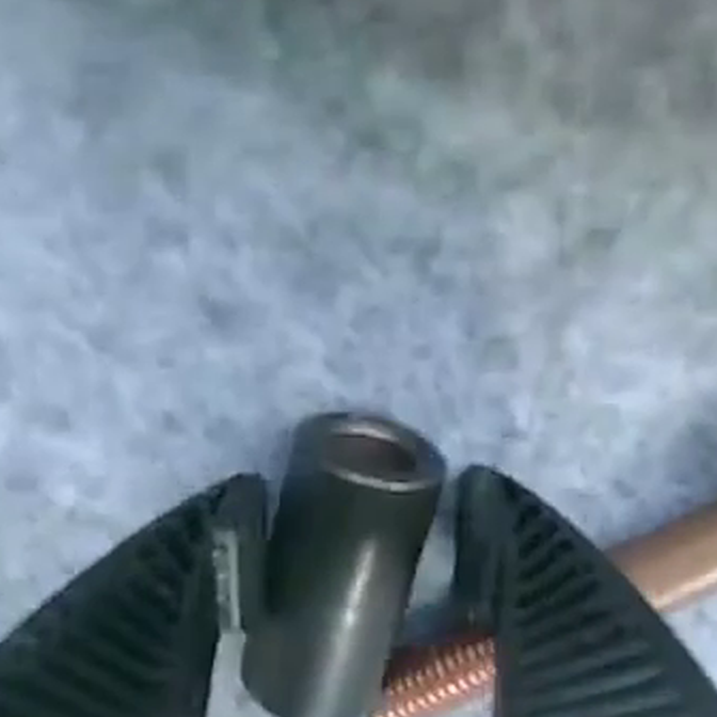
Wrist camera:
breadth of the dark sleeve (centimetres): 1.8
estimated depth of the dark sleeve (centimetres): 10.9
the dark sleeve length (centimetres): 3.8
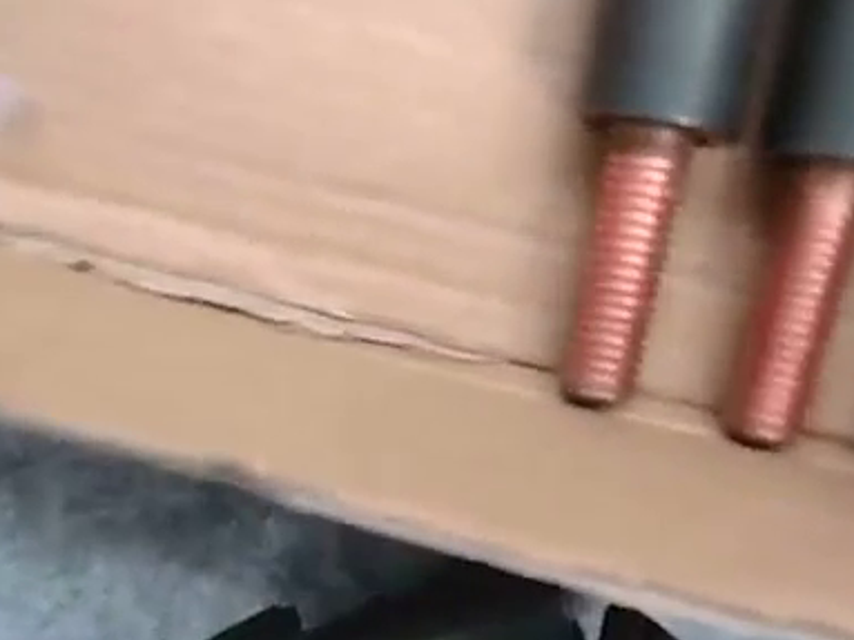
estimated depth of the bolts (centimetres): 11.9
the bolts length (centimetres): 3.3
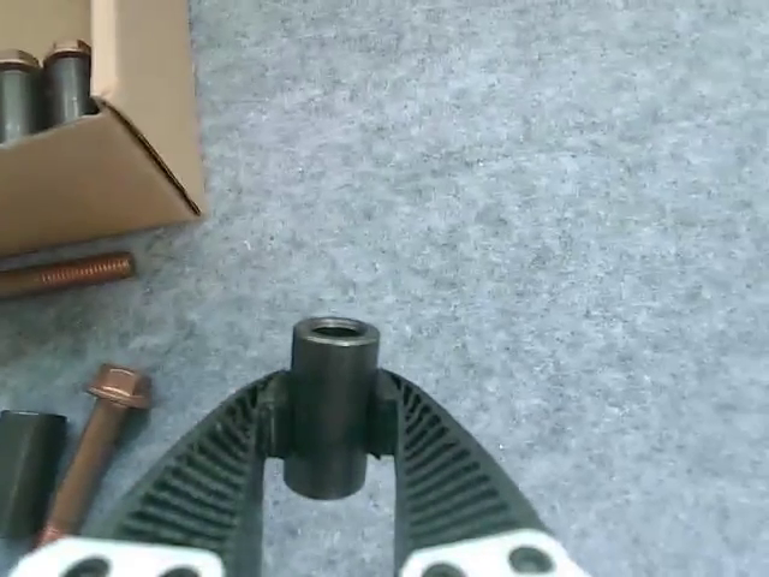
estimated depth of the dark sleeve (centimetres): 11.4
